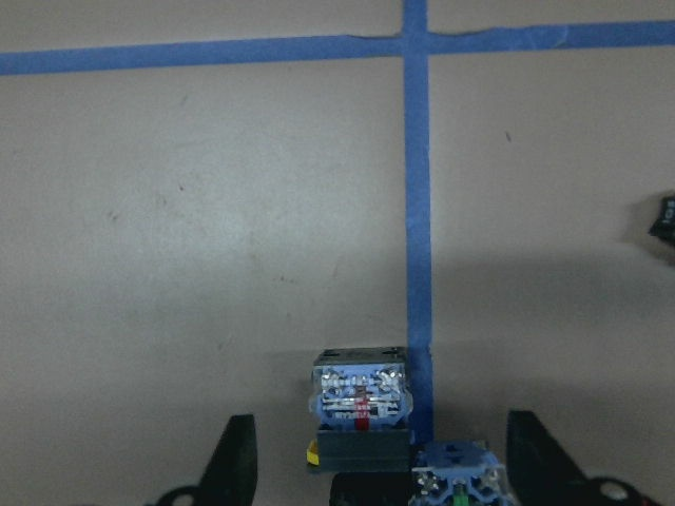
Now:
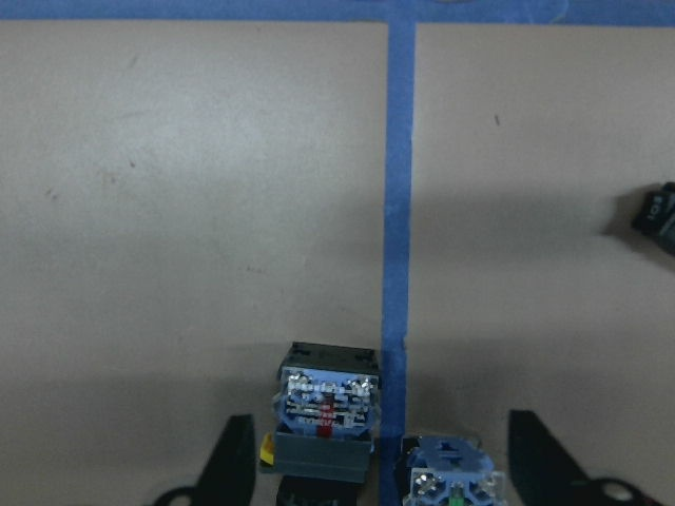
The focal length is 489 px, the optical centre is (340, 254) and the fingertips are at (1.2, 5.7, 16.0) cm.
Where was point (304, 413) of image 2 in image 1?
[340, 409]
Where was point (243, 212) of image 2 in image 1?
[277, 227]
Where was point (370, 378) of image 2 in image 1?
[397, 367]
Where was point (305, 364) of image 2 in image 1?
[334, 362]
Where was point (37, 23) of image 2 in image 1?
[105, 72]
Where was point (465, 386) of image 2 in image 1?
[490, 394]
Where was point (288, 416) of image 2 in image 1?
[326, 414]
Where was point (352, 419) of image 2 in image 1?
[386, 408]
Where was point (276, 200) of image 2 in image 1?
[307, 215]
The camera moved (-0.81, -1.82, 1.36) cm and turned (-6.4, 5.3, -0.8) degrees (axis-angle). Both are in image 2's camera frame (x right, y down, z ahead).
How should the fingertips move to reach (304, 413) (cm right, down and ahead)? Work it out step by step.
Match in image 1: (340, 409)
Lens distortion: small
Corrected for the turn = (340, 409) rotated by (6.4, -5.3, 0.8) degrees = (293, 351)
Disparity in y = 351 − 413 = -62 px
Pixels from centre = 351 − 254 = 97 px
Depth = (focal length × move down − pixels from centre × move ahead) ÷ disparity = (489 × (-1.82) − 97 × 1.36) ÷ (-62) = (-889.98 − 131.92) ÷ (-62) = -1021.9 ÷ (-62) = 16.5 cm
Right of the camera = (x − centre x) × depth ÷ focal length = (304 − 340) × 16.5 ÷ 489 = -1.2 cm
Down from the camera = (y − centre y) × depth ÷ focal length = (413 − 254) × 16.5 ÷ 489 = 5.4 cm
Offset = (right, down, depth) − fingertips = (-1.2, 5.4, 16.5) − (1.2, 5.7, 16.0) = (-2.4, -0.3, 0.5) cm
Would closing now pinch that exact spot? maybe
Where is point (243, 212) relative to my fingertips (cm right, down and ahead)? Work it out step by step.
Match in image 1: (277, 227)
Lens distortion: small
Corrected for the turn = (277, 227) rotated by (6.4, -5.3, 0.8) degrees = (230, 169)
Disparity in y = 169 − 212 = -43 px
Pixels from centre = 169 − 254 = -85 px
Depth = (focal length × move down − pixels from centre × move ahead) ÷ disparity = (489 × (-1.82) − (-85) × 1.36) ÷ (-43) = (-889.98 − (-115.6)) ÷ (-43) = -774.38 ÷ (-43) = 18.0 cm
Right of the camera = (x − centre x) × depth ÷ focal length = (243 − 340) × 18.0 ÷ 489 = -3.6 cm
Down from the camera = (y − centre y) × depth ÷ focal length = (212 − 254) × 18.0 ÷ 489 = -1.5 cm
Offset = (right, down, depth) − fingertips = (-3.6, -1.5, 18.0) − (1.2, 5.7, 16.0) = (-4.8, -7.2, 2.0) cm
Would closing now pinch that exact spot? no
